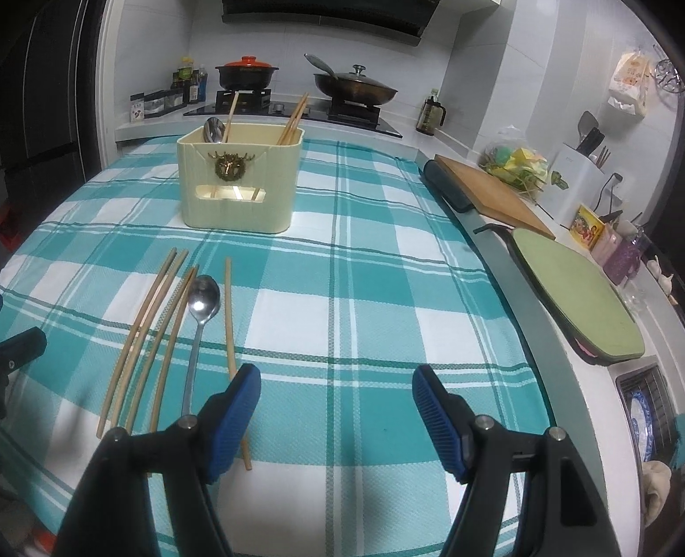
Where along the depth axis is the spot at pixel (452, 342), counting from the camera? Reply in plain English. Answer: The spot at pixel (452, 342) appears at a camera distance of 27.8cm.
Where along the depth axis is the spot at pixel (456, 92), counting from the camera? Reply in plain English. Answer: The spot at pixel (456, 92) appears at a camera distance of 90.1cm.
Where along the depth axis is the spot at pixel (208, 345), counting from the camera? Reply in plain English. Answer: The spot at pixel (208, 345) appears at a camera distance of 21.7cm.
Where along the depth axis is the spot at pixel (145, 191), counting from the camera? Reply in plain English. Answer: The spot at pixel (145, 191) appears at a camera distance of 39.1cm.
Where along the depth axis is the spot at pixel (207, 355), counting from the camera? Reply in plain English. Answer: The spot at pixel (207, 355) appears at a camera distance of 21.0cm.
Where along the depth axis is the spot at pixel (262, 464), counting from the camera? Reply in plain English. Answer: The spot at pixel (262, 464) appears at a camera distance of 15.5cm.
